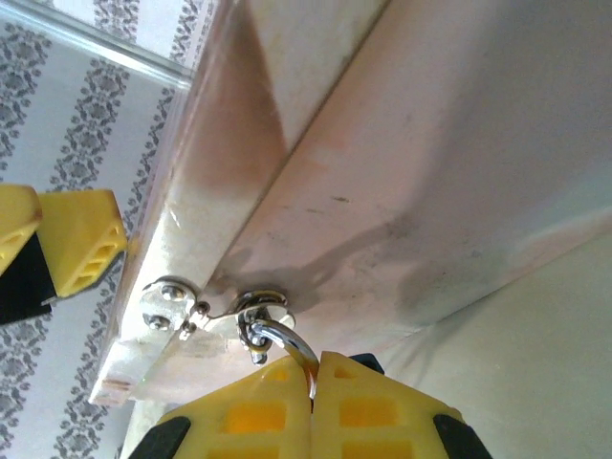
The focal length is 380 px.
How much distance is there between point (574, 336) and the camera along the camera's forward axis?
79mm

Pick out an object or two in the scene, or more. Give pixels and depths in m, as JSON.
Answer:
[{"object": "metal hasp", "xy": [172, 302], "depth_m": 0.086}, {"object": "pink printed box", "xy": [402, 172], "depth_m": 0.062}]

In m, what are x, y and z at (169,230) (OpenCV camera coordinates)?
(-0.025, 0.000, 0.068)

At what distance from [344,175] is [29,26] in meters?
0.873

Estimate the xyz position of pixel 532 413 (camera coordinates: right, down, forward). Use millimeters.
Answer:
(50, 40, 82)

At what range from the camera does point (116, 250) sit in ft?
0.641

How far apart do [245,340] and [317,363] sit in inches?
0.80

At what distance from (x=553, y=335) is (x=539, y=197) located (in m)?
0.034

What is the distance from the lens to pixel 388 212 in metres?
0.071

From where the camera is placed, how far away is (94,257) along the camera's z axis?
0.627 feet

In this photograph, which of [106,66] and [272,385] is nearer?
[272,385]

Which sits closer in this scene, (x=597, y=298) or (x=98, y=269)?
(x=597, y=298)

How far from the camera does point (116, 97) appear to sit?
0.731 m

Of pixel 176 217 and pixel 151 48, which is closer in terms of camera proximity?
pixel 176 217

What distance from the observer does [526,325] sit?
0.290 feet

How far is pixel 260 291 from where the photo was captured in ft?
0.301

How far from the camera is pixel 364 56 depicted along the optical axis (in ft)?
0.149

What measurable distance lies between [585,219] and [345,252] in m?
0.049
